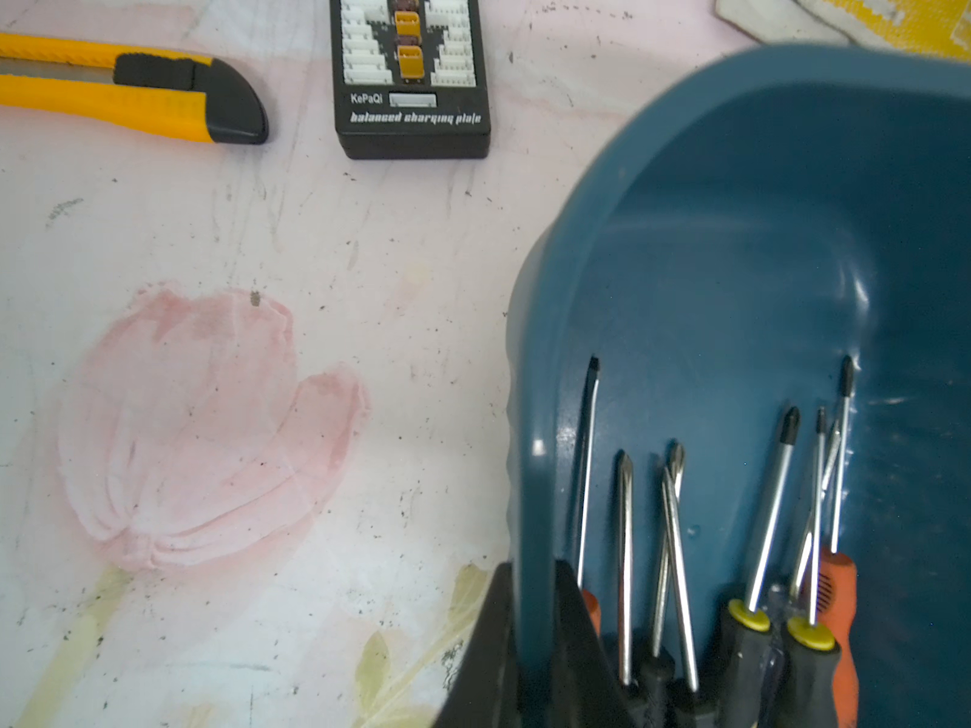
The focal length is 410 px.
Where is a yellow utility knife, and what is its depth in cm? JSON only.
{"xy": [173, 94], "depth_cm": 17.2}
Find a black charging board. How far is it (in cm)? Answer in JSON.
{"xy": [384, 130], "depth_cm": 18.3}
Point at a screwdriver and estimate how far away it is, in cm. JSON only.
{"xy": [805, 704], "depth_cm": 14.6}
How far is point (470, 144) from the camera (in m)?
0.195
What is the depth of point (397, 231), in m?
0.195
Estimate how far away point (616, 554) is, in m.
0.157
